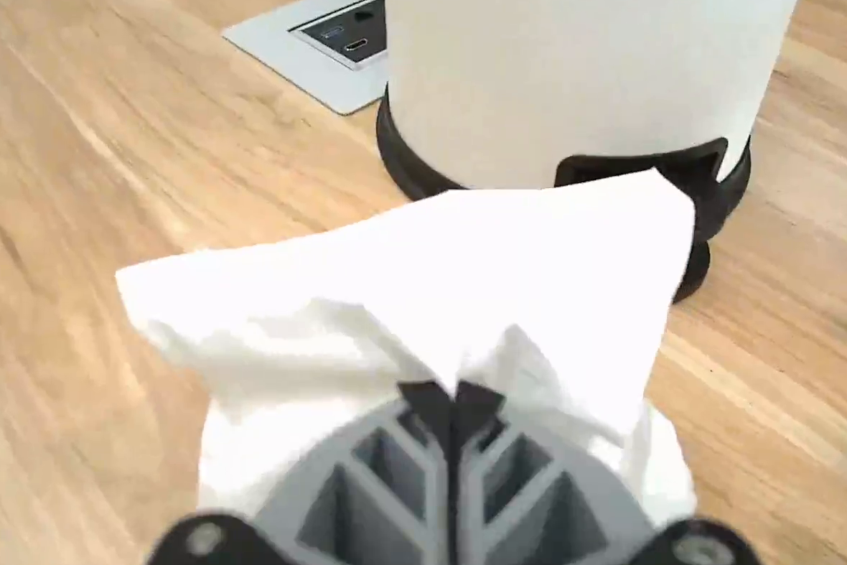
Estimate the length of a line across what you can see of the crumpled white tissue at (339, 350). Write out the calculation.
Actual size ≈ 8.9 cm
Edges: (161, 353), (659, 347)
Size in the image = sqrt((659 - 161)^2 + (353 - 347)^2) = 498 px
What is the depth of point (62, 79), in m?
0.37
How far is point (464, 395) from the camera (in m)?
0.11
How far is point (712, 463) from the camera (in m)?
0.22
